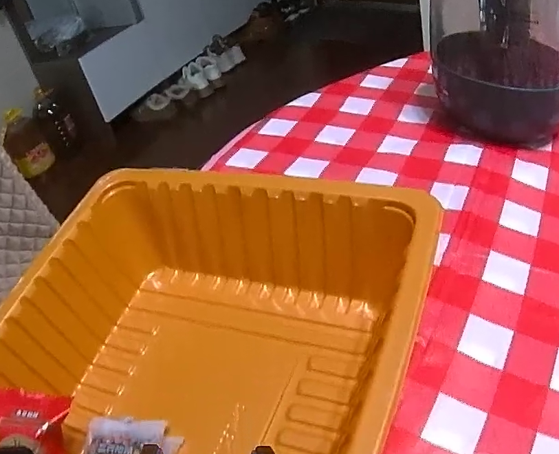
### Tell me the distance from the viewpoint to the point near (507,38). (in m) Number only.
0.34

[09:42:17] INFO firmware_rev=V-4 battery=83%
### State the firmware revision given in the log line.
V-4

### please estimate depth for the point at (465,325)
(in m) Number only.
0.27

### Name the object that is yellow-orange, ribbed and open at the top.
A plastic tray

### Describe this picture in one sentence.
A yellow-orange plastic tray with small packets in it sits by a table covered with a red and white checkered cloth, with shoes and bottles on the dark floor behind.

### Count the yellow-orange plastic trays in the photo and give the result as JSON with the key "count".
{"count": 1}

